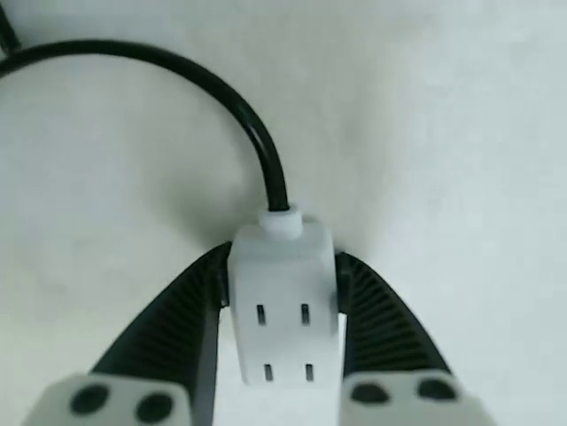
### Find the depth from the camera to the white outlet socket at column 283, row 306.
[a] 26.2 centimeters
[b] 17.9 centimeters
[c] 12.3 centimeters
[c]

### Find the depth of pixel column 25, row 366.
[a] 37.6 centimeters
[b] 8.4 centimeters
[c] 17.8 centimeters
[c]

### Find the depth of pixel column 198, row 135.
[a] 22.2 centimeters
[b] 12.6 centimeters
[b]

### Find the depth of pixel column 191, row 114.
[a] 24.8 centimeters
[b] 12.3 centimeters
[b]

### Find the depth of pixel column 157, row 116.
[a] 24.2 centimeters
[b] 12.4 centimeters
[b]

